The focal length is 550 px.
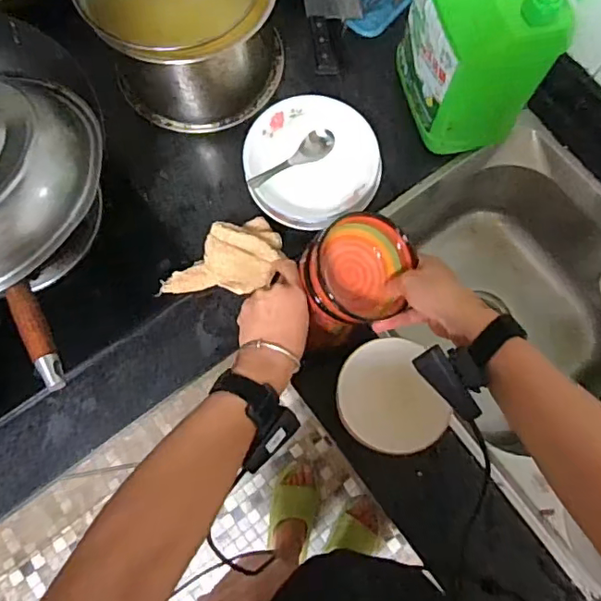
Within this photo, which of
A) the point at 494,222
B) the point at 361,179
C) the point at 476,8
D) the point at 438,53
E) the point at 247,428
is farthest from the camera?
the point at 494,222

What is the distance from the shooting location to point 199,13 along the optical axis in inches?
28.69

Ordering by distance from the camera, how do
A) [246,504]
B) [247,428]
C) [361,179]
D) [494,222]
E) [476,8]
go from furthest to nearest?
[246,504]
[494,222]
[361,179]
[476,8]
[247,428]

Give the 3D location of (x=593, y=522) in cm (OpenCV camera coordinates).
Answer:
(21.3, 16.0, 39.9)

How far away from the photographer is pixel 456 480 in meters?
0.669

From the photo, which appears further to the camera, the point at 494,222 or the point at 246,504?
the point at 246,504

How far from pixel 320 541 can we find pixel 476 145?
103.5 cm

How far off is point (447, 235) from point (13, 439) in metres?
0.708

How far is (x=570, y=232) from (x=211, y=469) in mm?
697

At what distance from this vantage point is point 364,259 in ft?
1.986

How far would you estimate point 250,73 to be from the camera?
700 mm

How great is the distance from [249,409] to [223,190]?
0.387 meters

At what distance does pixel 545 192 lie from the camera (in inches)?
33.84

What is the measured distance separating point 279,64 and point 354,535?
1.098 m

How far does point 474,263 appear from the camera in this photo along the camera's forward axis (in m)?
0.934

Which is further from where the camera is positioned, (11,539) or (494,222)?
(11,539)

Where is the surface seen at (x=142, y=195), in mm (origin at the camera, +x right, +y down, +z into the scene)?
(-215, -146, 751)

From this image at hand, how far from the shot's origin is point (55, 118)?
59.3 centimetres

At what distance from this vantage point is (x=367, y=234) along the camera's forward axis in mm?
604

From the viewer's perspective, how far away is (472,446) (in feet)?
2.205

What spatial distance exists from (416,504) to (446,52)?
1.751 feet

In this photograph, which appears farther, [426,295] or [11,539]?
[11,539]

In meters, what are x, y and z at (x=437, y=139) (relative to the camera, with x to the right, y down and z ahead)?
(0.189, -0.221, 0.728)
